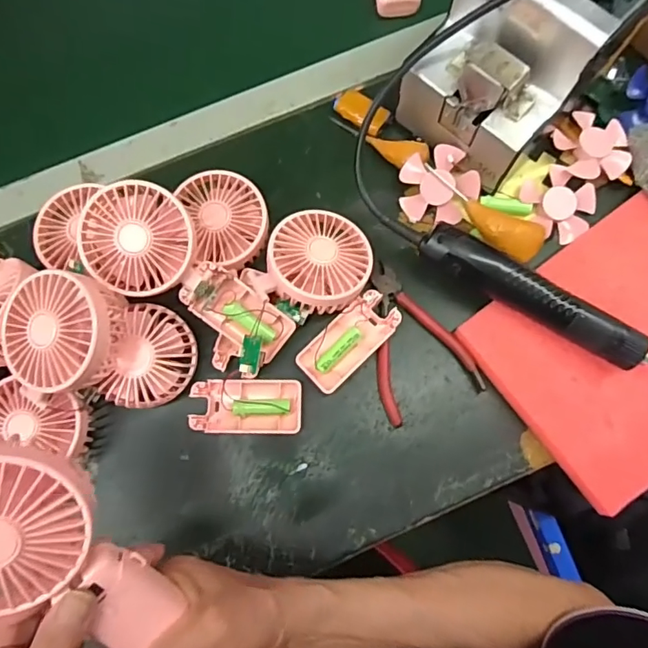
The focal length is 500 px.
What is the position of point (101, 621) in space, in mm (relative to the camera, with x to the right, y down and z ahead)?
(-124, 165, 276)

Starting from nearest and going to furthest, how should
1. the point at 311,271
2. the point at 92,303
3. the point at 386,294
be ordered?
the point at 92,303
the point at 311,271
the point at 386,294

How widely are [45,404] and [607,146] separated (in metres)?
0.533

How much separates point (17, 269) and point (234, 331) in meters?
0.180

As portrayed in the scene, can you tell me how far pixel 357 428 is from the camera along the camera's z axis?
1.432ft

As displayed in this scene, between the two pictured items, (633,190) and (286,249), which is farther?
(633,190)

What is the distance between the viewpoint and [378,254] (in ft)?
1.546

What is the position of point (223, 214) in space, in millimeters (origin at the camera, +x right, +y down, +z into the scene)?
(-88, -96, 440)

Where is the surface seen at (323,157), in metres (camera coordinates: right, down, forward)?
(-0.001, -0.163, 0.493)

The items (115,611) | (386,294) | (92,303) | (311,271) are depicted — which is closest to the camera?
(115,611)

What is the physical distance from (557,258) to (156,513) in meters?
0.422

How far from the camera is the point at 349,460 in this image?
1.410 feet

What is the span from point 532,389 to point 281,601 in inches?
10.66

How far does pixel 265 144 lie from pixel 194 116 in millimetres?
82

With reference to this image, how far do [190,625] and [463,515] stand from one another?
2.527 ft

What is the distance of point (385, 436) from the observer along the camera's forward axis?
433 mm

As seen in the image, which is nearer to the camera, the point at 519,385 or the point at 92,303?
the point at 92,303

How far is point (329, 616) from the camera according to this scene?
0.329m

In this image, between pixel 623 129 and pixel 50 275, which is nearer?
pixel 50 275

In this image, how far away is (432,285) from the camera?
0.471m

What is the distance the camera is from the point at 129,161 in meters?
0.496

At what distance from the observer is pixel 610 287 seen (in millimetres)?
446

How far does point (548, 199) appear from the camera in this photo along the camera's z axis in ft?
1.522
